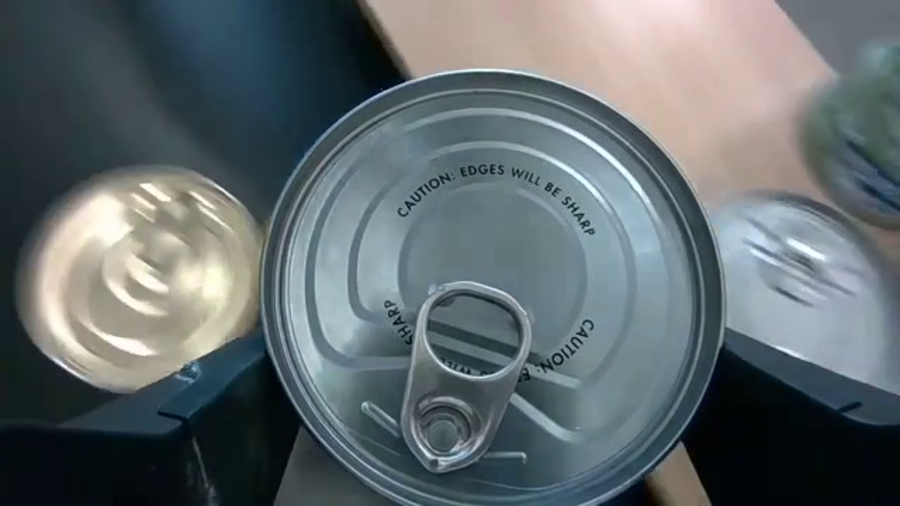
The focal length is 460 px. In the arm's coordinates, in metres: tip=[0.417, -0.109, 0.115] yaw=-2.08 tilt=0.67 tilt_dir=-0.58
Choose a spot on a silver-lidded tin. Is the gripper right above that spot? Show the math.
Silver-lidded tin: at (490, 287)
Where the gripper would land: (493, 331)
Gap right in the image ≈ -0.005 m
Gap up in the image ≈ 0.003 m
Image right, in the arm's axes = (cos(yaw), sin(yaw)) = (cos(-2.08), sin(-2.08)) = (-0.487, -0.873)
Image up, in the arm's axes = (-sin(yaw), cos(yaw)) = (0.873, -0.487)
Move = gap right * image right + gap up * image up = -0.005 * (-0.487, -0.873) + 0.003 * (0.873, -0.487) = (0.005, 0.003) m
Target = tip + move = (0.417, -0.109) + (0.005, 0.003) = (0.422, -0.106) m
Length of the move = sqrt(0.005^2 + 0.003^2) = 0.006 m
Lined up (within 0.02 m)? 0.006 < 0.02, so yes
